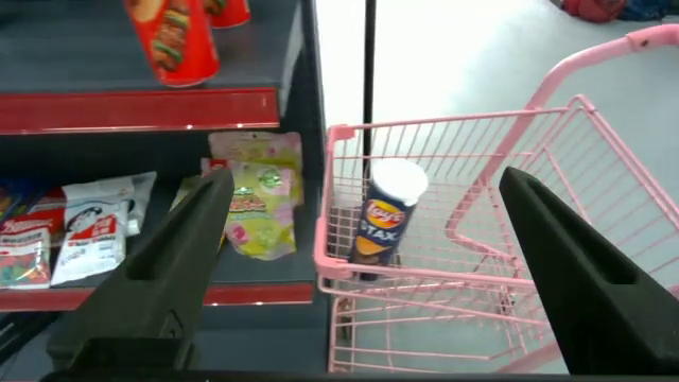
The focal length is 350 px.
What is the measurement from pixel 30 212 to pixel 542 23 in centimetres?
332.0

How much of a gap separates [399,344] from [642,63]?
263.9 cm

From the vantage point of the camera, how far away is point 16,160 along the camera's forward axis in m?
0.808

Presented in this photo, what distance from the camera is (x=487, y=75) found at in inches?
88.74

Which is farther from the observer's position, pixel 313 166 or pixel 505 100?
pixel 505 100

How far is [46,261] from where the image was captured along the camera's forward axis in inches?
26.92

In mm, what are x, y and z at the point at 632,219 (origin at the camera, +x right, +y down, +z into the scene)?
(1213, 106, 1398)

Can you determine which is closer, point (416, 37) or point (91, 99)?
point (91, 99)

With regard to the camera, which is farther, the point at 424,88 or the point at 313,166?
the point at 424,88

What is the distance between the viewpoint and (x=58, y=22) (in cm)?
50.7

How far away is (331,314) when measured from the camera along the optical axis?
39.55 inches

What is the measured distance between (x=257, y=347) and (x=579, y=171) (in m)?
1.550

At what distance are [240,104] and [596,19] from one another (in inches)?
136.57

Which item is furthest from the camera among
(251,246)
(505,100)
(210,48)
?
(505,100)

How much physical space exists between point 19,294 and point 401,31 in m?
2.741

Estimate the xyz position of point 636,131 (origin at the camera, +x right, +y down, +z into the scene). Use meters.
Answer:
(1.630, -0.335, 1.857)

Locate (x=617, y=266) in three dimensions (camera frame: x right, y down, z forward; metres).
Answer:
(0.066, 0.017, 0.080)

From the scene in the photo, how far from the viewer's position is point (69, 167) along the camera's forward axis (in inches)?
32.38

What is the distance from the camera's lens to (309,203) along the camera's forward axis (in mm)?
774

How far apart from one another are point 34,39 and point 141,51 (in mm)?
170

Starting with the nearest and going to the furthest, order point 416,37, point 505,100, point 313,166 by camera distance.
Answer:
point 313,166 < point 505,100 < point 416,37

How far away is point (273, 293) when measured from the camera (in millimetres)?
669

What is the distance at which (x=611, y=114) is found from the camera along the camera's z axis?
1954 millimetres
